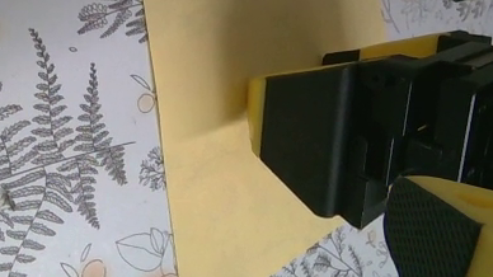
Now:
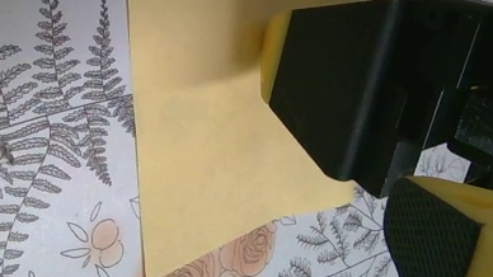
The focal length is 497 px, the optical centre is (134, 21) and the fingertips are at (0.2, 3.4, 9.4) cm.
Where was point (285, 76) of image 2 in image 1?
[269, 132]
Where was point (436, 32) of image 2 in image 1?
[380, 92]
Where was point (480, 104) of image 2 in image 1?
[420, 147]
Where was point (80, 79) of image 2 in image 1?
[72, 133]
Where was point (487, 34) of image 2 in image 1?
[413, 92]
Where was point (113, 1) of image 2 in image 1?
[101, 64]
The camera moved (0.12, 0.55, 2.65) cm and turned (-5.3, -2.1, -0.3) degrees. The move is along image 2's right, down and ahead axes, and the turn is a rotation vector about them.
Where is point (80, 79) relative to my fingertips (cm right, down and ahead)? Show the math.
Match in image 1: (72, 133)
Lens distortion: small
Corrected for the turn = (72, 133) rotated by (5.3, 2.1, 0.3) degrees = (91, 85)
Shift in x = 91 - 80 = 11 px
Pixels from centre = 91 - 134 = -43 px
Depth = (focal length × move right - pixels from centre × move ahead) / shift = (497 × 0.12 - (-43) × 2.65) / 11 = (59.64 - (-113.95)) / 11 = 173.59 / 11 = 15.8 cm
Right of the camera = (x - centre x) × depth / focal length = (80 - 134) × 15.8 / 497 = -1.7 cm
Down from the camera = (y - centre y) × depth / focal length = (79 - 21) × 15.8 / 497 = 1.8 cm
Offset = (right, down, depth) - fingertips = (-1.7, 1.8, 15.8) - (0.2, 3.4, 9.4) = (-1.9, -1.6, 6.4) cm
Would closing now pinch that exact spot? no
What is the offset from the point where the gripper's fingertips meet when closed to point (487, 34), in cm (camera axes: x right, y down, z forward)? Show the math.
Match in image 1: (413, 92)
Lens distortion: small
Corrected for the turn = (413, 92) rotated by (5.3, 2.1, 0.3) degrees = (435, 48)
Shift in x = 435 - 487 = -52 px
Pixels from centre = 435 - 134 = 301 px
Depth = (focal length × move right - pixels from centre × move ahead) / shift = (497 × 0.12 - 301 × 2.65) / (-52) = (59.64 - 797.65) / (-52) = -738.01 / (-52) = 14.2 cm
Right of the camera = (x - centre x) × depth / focal length = (487 - 134) × 14.2 / 497 = 10.1 cm
Down from the camera = (y - centre y) × depth / focal length = (34 - 21) × 14.2 / 497 = 0.4 cm
Offset = (right, down, depth) - fingertips = (10.1, 0.4, 14.2) - (0.2, 3.4, 9.4) = (9.9, -3.0, 4.8) cm
Would closing now pinch that exact spot? no
